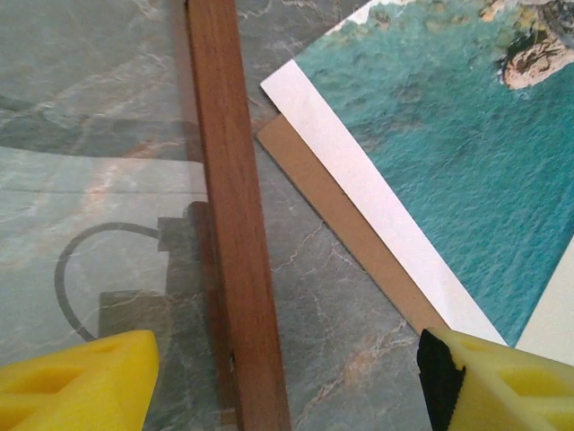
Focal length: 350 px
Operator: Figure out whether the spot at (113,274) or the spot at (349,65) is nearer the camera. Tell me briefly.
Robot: The spot at (113,274) is nearer.
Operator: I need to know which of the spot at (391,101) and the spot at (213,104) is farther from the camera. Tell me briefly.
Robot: The spot at (391,101), by depth.
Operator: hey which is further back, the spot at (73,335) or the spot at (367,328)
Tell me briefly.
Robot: The spot at (367,328) is further.
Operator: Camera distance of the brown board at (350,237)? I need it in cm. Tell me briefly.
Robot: Roughly 13.5 centimeters from the viewpoint.
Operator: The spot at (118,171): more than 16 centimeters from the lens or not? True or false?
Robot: false
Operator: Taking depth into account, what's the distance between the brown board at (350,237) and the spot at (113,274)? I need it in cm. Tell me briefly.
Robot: approx 8.4 centimeters
